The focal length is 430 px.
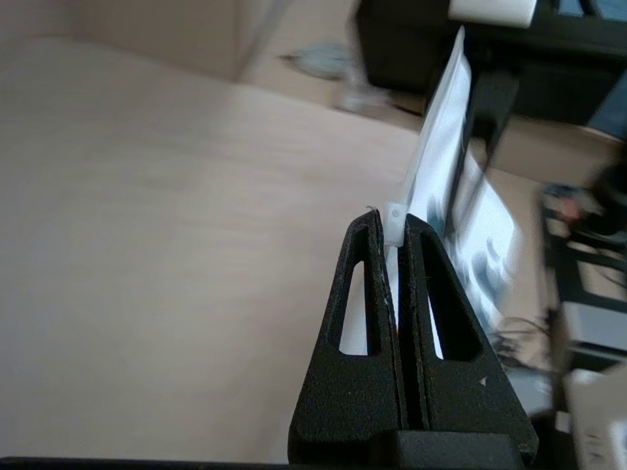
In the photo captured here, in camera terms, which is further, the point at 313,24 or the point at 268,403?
the point at 313,24

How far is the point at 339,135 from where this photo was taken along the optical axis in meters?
0.36

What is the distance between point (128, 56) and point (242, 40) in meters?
0.10

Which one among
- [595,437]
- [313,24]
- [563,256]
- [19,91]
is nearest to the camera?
[19,91]

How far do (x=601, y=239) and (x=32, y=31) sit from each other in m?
0.67

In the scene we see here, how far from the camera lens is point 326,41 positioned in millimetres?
1825

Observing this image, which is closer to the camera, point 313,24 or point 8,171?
point 8,171

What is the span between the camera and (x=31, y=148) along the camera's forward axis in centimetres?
29.6

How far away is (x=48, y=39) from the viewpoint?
357 mm

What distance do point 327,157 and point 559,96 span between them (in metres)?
0.18

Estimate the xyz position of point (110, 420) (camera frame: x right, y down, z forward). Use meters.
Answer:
(-0.096, 0.089, 0.209)

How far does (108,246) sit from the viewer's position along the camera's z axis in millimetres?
265

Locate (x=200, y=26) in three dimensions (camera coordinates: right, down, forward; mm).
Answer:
(-89, -166, 347)

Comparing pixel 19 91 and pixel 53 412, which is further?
pixel 19 91

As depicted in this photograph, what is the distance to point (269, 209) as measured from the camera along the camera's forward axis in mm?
305

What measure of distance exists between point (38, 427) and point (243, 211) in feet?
0.53

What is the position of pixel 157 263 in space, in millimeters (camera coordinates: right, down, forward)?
(-93, 17, 264)

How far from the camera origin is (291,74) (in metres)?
1.67

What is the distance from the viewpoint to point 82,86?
0.34m

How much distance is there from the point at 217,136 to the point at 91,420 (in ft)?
0.69

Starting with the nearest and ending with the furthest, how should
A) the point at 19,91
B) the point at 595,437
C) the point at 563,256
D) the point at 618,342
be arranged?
the point at 19,91 → the point at 595,437 → the point at 618,342 → the point at 563,256

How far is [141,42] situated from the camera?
0.36 meters

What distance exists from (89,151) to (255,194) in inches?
4.48
